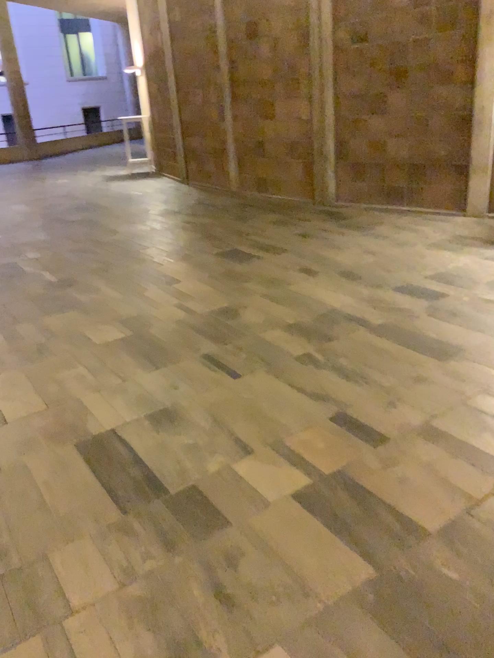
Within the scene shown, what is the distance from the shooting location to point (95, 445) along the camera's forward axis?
8.09 ft

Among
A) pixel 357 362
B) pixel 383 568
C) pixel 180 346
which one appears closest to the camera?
pixel 383 568

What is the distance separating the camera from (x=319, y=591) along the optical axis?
1.65 m

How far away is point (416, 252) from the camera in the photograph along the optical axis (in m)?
4.81

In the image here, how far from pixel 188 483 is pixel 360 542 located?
2.34 ft

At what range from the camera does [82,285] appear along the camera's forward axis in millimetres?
4668

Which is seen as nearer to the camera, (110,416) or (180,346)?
(110,416)

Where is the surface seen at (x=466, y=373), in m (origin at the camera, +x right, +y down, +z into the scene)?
(1.14, 0.26, 2.83)

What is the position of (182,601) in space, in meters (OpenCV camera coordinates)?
(-0.19, 0.85, 1.66)

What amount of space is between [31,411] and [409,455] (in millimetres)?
1843

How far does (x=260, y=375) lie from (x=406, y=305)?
1.32 m

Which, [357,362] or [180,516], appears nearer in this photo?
[180,516]

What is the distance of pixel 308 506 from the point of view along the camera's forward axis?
1987 millimetres

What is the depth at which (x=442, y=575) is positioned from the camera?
65.7 inches

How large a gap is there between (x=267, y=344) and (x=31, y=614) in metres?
1.98

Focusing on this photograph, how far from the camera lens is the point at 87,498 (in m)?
2.14

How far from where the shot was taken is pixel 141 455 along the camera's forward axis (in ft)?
7.78

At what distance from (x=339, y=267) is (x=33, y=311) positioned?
2.46 m

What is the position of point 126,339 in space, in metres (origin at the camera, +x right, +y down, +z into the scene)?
(-0.78, 0.11, 3.56)

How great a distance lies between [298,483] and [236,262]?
3030 mm

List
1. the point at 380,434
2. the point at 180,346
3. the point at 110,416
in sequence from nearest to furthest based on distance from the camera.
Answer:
the point at 380,434, the point at 110,416, the point at 180,346

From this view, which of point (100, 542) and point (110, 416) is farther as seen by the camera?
point (110, 416)

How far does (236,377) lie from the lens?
116 inches
